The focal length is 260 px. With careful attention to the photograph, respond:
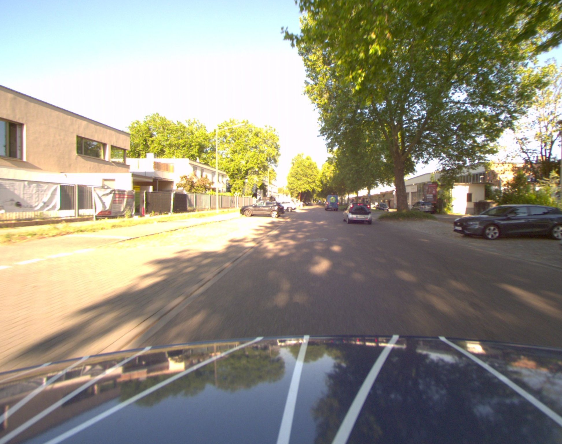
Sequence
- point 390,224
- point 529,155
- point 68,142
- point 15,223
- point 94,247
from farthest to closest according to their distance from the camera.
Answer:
point 529,155 → point 68,142 → point 390,224 → point 15,223 → point 94,247

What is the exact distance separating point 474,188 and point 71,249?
120 feet

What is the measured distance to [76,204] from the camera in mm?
15589

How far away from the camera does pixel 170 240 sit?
1106cm

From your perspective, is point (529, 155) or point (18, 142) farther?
point (529, 155)

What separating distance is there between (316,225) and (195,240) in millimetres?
8078

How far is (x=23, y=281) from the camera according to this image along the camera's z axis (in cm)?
579

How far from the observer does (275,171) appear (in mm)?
60920

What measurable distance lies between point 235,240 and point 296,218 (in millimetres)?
15250

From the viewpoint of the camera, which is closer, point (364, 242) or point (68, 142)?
point (364, 242)

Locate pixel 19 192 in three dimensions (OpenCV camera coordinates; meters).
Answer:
(-11.37, -1.36, 12.76)

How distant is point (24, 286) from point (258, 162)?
50.0 meters

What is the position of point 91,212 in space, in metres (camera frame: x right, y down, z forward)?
(-11.13, -0.63, 16.97)

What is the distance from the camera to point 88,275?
6.21m

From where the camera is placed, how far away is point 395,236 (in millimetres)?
11096

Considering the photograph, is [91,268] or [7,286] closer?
[7,286]

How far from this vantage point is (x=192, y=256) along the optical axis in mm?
8278

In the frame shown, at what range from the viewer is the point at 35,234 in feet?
35.6

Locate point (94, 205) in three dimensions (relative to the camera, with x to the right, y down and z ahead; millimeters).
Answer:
(-10806, -1052, 16632)

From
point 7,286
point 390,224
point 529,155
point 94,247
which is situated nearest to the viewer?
point 7,286

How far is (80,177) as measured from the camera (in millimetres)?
19976

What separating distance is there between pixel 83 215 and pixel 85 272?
471 inches

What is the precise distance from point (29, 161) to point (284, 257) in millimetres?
19277
